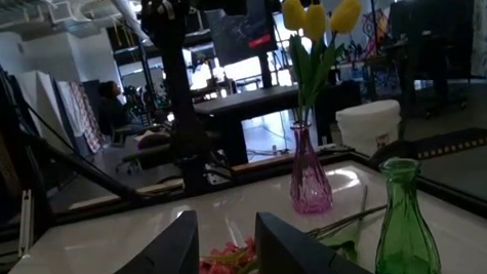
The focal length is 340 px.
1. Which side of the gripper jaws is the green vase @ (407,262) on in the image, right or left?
right
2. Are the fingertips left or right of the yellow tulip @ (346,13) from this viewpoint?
left
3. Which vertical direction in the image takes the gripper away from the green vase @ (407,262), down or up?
up
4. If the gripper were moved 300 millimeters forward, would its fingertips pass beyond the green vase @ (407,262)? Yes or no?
Yes
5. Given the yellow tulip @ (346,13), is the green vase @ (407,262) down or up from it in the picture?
down
